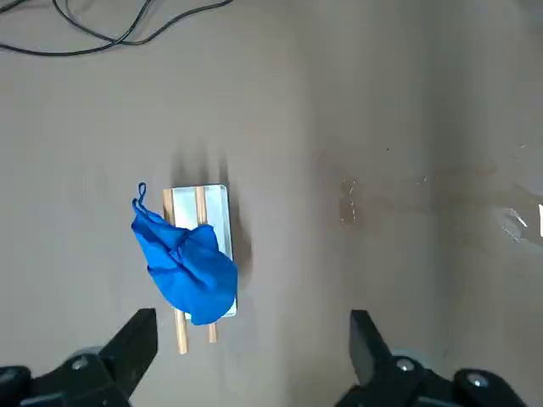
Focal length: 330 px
How far is the blue rag @ column 187, row 268 from the end of the gripper fingers?
A. 30.2 cm
B. 115.1 cm
C. 59.0 cm
D. 224.4 cm
=> A
Estimate the left/right move needed to align the gripper with the rag rack @ column 213, row 198.
A. right 10.4 cm
B. left 10.4 cm
=> B
From the hand camera, give the rag rack @ column 213, row 198's vertical offset from the gripper centerline. I need it in centimeters.
=> up 1.3 cm
How far does the TCP still need to travel forward to reach the level of the rag rack @ column 213, row 198?
A. 42.8 cm
B. 20.8 cm
=> A
